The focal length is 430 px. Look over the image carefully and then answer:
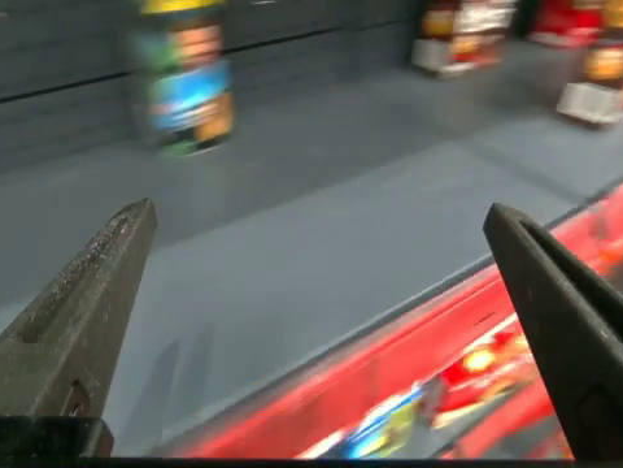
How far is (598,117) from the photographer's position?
16.82 inches

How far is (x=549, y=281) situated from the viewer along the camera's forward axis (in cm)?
9.6

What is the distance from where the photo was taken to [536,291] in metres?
0.101

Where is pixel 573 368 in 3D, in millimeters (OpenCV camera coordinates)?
(52, 27, 87)

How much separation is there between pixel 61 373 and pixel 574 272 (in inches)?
4.19

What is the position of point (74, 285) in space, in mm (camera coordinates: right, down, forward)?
(-50, 11, 86)

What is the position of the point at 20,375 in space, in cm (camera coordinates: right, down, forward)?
(-4.8, 2.3, 6.7)

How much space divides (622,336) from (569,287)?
13 mm

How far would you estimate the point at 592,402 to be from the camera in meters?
0.082

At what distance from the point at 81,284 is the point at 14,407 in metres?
0.030

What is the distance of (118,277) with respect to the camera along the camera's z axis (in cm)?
9.5

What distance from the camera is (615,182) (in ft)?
1.230

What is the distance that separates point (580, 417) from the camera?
8.5cm

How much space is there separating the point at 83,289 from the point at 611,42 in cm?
53.4

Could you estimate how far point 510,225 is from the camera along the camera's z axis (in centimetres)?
11.5

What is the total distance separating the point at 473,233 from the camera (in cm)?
32.0
